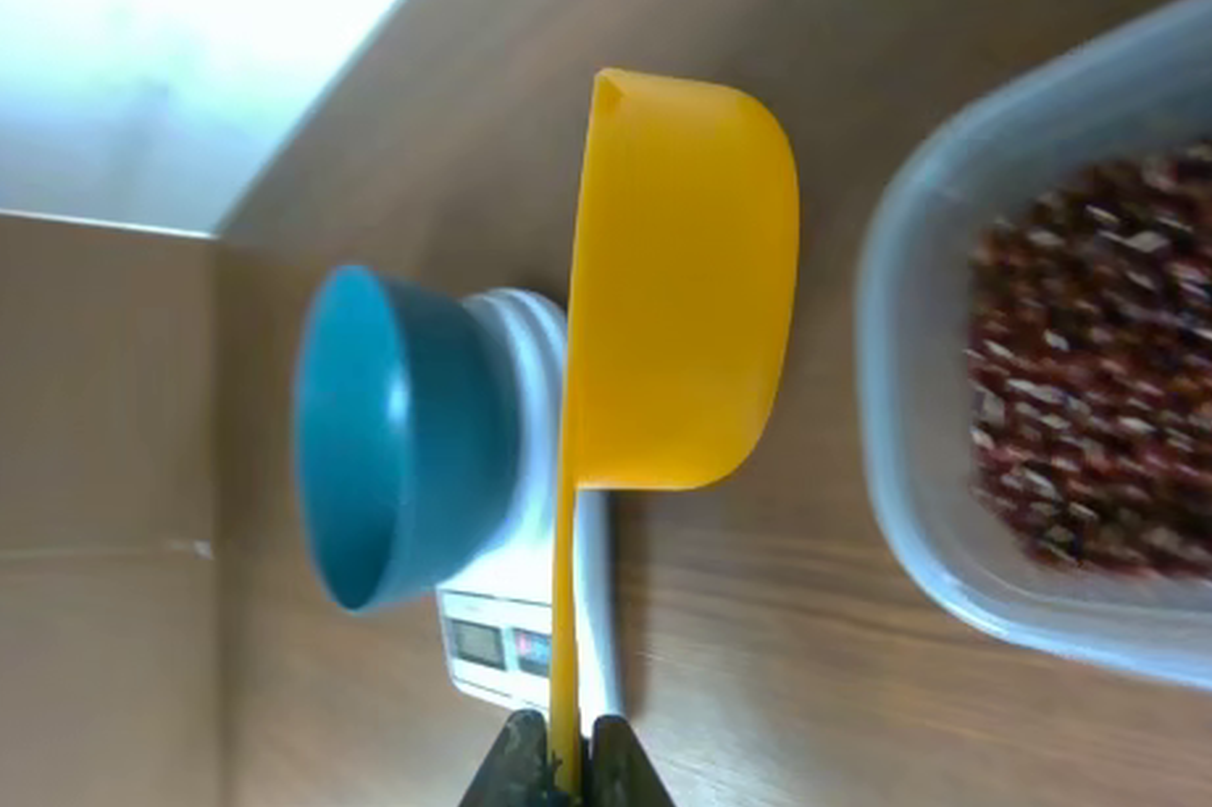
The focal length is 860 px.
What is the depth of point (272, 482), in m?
0.904
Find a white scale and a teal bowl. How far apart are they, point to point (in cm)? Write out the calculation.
White scale: pixel (498, 592), depth ≈ 45.6 cm
Teal bowl: pixel (411, 340), depth ≈ 35.9 cm
Gap across the image ≈ 12.6 cm
Depth gap = 45.6 − 35.9 = 9.7 cm
Distance = √(gap across the image² + depth gap²) = √(12.6² + 9.7²) = 15.9 cm
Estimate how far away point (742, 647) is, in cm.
33.9
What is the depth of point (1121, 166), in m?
0.181
